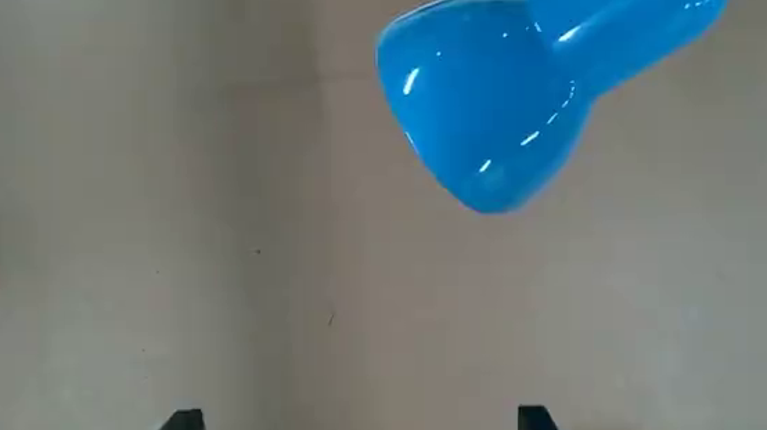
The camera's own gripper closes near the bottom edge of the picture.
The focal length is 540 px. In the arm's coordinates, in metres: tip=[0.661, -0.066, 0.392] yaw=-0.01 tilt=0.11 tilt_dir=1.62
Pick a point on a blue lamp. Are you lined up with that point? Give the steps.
Blue lamp: at (494, 76)
Spot straight below the gripper: (392, 274)
Gap right in the picture ≈ 0.049 m
Gap up in the picture ≈ 0.113 m
Picture right, in the arm's axes = (cos(yaw), sin(yaw)) = (cos(-0.01), sin(-0.01)) = (1.000, -0.010)
Picture up, in the arm's axes = (-sin(yaw), cos(yaw)) = (0.010, 1.000)
Move = gap right · picture right + gap up · picture up = 0.049 · (1.000, -0.010) + 0.113 · (0.010, 1.000) = (0.050, 0.113) m
New position = tip + move = (0.661, -0.066) + (0.050, 0.113) = (0.711, 0.047) m
Distance to move = √(0.050² + 0.113²) = 0.124 m
Lined up (within 0.02 m)? 0.124 ≥ 0.02, so no
